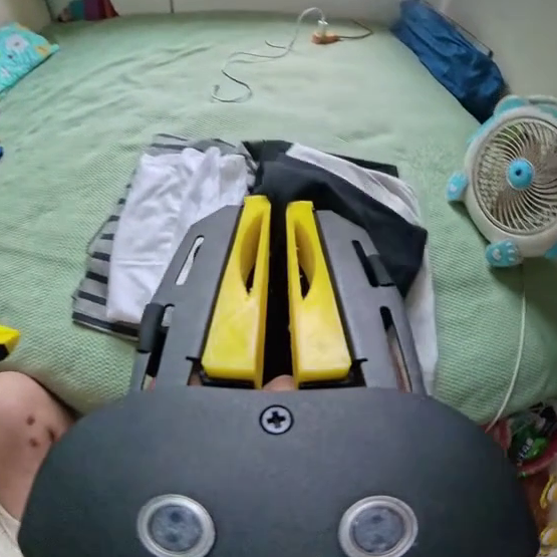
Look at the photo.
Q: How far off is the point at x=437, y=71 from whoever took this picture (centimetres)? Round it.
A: 73 cm
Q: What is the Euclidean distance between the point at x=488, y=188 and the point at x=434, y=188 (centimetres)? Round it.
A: 12 cm
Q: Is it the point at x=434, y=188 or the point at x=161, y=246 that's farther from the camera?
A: the point at x=434, y=188
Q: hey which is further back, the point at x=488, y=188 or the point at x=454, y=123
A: the point at x=454, y=123
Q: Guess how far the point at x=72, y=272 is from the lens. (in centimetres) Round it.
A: 41 cm
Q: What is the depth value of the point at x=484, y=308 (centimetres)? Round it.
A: 41 cm
